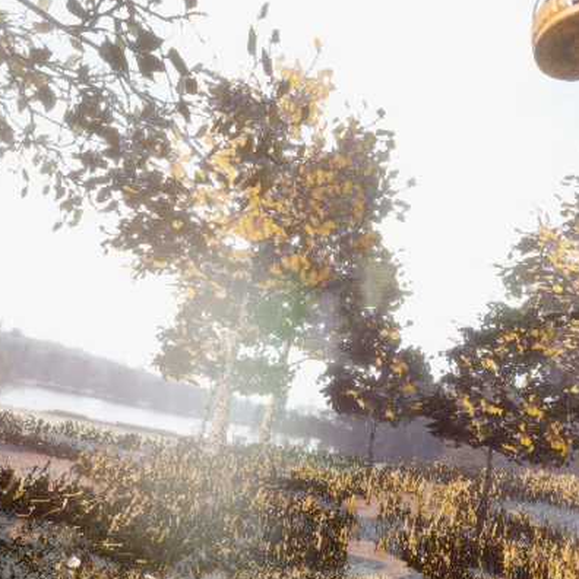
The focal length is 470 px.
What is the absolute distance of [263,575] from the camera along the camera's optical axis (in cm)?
1413

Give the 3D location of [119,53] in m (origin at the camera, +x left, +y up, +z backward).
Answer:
(5.26, 7.49, -16.09)

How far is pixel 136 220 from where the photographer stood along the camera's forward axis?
28.2m

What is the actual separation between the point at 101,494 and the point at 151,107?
14229 mm

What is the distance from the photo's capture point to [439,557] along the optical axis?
1757cm

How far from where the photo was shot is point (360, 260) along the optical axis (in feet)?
104

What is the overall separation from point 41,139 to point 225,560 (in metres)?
22.3

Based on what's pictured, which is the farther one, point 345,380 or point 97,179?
point 345,380

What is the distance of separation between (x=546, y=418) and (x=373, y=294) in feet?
76.1

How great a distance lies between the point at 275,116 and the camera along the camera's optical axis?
1643 centimetres

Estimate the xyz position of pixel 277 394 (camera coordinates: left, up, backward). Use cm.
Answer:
(75, -866, -3863)

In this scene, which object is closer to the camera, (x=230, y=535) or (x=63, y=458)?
(x=230, y=535)

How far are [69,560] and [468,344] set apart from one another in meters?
19.8

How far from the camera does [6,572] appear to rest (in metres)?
11.3

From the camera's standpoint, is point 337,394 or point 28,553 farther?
point 337,394

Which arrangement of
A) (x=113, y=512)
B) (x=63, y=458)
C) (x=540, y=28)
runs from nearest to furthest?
1. (x=540, y=28)
2. (x=113, y=512)
3. (x=63, y=458)

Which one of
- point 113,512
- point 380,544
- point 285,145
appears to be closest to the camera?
point 113,512

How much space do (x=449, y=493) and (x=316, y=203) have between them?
20901mm

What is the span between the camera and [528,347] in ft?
73.7

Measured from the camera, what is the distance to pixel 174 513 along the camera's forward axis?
19.0 metres

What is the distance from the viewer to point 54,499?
45.7 feet

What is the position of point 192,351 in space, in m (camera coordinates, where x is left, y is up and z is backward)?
(7.30, -4.97, -37.94)

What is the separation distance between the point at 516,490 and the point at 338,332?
19.1 metres
